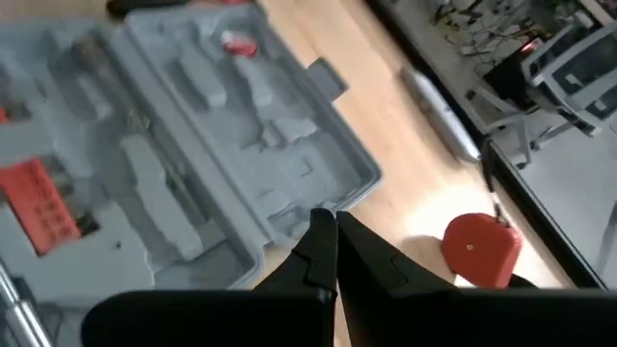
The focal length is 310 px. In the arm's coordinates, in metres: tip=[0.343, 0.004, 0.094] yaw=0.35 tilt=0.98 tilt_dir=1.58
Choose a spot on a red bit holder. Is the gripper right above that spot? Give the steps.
Red bit holder: pixel (26, 183)
Going straight down, the gripper lands at: (253, 281)
Error right in the picture ~ -0.122 m
Error up in the picture ~ 0.034 m
Picture right, in the arm's axes = (cos(yaw), sin(yaw)) = (cos(0.35), sin(0.35)) = (0.939, 0.343)
Picture up, in the arm's axes = (-sin(yaw), cos(yaw)) = (-0.343, 0.939)
Move = error right * picture right + error up * picture up = -0.122 * (0.939, 0.343) + 0.034 * (-0.343, 0.939) = (-0.126, -0.010) m
Goal = tip + move = (0.343, 0.004) + (-0.126, -0.010) = (0.217, -0.006) m
Distance to move = sqrt((-0.126)**2 + (-0.010)**2) = 0.126 m
Lined up (within 0.02 m)? 0.126 >= 0.02, so no
